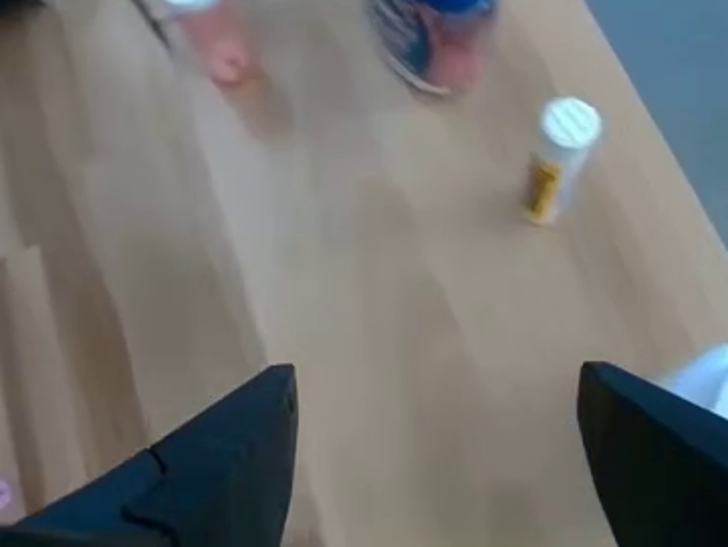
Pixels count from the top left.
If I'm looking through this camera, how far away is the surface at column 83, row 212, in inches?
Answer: 18.5
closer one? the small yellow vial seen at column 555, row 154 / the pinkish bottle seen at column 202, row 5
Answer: small yellow vial
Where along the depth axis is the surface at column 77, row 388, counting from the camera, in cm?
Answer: 43.4
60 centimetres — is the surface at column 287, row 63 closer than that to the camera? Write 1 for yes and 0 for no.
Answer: 1
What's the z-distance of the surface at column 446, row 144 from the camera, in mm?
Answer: 292
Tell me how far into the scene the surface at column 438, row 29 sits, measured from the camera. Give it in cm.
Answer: 24.6
